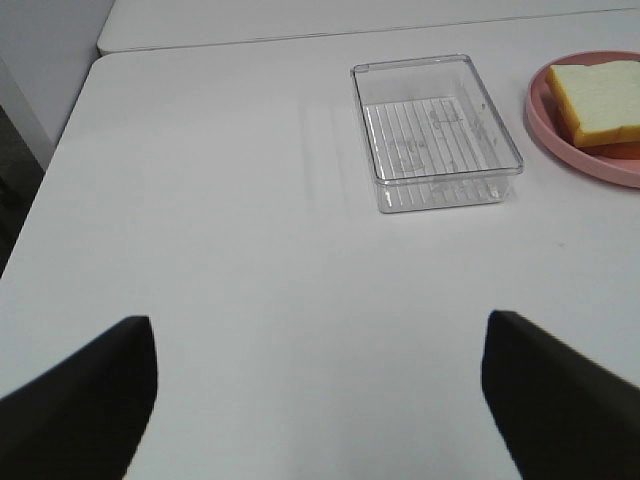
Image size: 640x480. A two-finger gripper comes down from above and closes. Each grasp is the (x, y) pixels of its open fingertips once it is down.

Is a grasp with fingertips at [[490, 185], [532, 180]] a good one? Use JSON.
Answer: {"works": false, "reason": "off_balance"}

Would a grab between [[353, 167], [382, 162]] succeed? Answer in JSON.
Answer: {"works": true}

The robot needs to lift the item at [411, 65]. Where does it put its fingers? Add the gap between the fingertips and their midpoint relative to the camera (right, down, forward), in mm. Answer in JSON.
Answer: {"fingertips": [[465, 141], [517, 143]], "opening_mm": 51, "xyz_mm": [177, -77, 506]}

